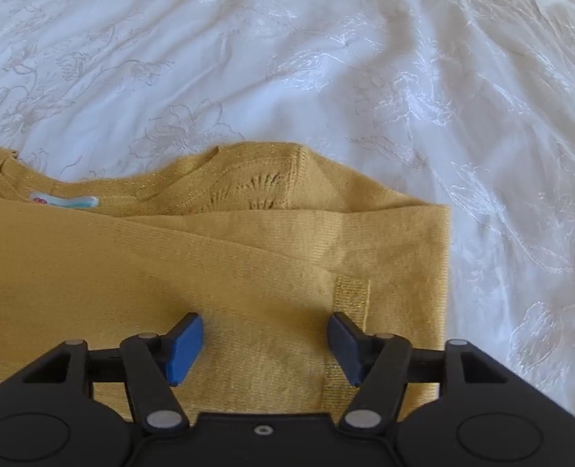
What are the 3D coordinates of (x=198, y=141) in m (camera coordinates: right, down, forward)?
(-0.055, -0.059, 0.202)

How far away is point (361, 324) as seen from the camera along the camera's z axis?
0.152 metres

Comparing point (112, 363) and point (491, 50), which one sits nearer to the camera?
point (112, 363)

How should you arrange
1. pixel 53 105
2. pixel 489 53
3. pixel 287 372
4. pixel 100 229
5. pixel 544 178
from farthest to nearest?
pixel 489 53 → pixel 53 105 → pixel 544 178 → pixel 100 229 → pixel 287 372

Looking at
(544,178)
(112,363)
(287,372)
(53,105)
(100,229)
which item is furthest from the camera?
(53,105)

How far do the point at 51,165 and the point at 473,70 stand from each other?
36.3 cm

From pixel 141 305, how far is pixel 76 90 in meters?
0.213

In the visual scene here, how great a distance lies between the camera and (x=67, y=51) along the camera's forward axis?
0.886 feet

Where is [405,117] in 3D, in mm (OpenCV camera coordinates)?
(83, -81, 216)

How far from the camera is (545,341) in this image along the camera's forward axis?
14.5 centimetres

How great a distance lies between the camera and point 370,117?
215 mm

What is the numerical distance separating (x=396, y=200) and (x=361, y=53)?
0.514ft

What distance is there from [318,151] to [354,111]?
0.048 meters

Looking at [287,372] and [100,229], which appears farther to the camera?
[100,229]

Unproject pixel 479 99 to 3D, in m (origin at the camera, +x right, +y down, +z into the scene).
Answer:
(0.162, -0.112, 0.232)

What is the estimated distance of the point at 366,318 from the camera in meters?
0.155

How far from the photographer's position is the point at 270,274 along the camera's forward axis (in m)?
0.159

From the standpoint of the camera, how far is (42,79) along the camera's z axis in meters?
0.250

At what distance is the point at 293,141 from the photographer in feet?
0.665

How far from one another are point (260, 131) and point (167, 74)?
0.338 ft

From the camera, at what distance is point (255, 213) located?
0.558ft

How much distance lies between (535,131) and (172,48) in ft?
1.035

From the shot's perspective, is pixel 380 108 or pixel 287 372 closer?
pixel 287 372
